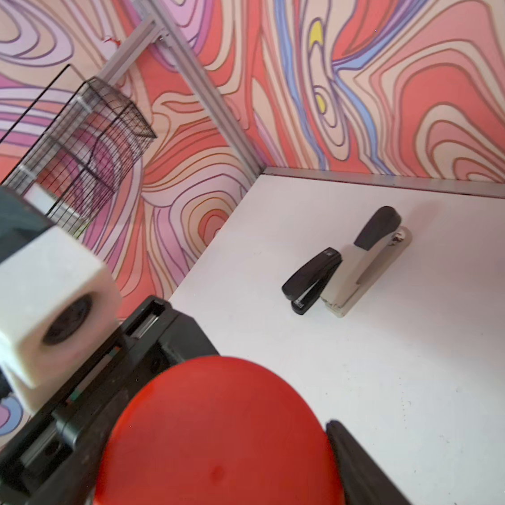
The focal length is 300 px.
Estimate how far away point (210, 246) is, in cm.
73.9
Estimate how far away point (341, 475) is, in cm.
8.1
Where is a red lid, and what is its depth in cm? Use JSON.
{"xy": [220, 459], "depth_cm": 7.6}
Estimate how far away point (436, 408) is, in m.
0.310
